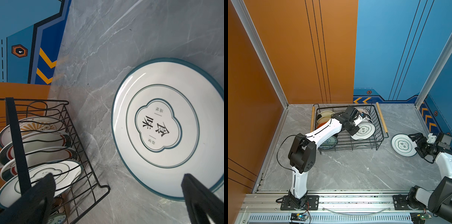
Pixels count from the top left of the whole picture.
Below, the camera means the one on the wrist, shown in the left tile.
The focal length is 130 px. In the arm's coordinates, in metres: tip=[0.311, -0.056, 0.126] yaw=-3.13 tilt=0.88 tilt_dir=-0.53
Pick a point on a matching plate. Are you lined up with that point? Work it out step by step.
Matching plate: at (168, 126)
Where the gripper would land, going straight down: (176, 144)
Error right in the image ≈ -0.012 m
Error up in the image ≈ 0.022 m
Image right, in the arm's axes = (cos(yaw), sin(yaw)) = (cos(-3.13), sin(-3.13)) = (-1.000, -0.012)
Image up, in the arm's axes = (-sin(yaw), cos(yaw)) = (0.012, -1.000)
Move = error right · image right + error up · image up = -0.012 · (-1.000, -0.012) + 0.022 · (0.012, -1.000) = (0.012, -0.022) m
New position = tip + move = (0.311, -0.056) + (0.012, -0.022) = (0.323, -0.078) m
Distance to move = √(0.012² + (-0.022)²) = 0.025 m
Lined up (within 0.02 m)? 0.025 ≥ 0.02, so no
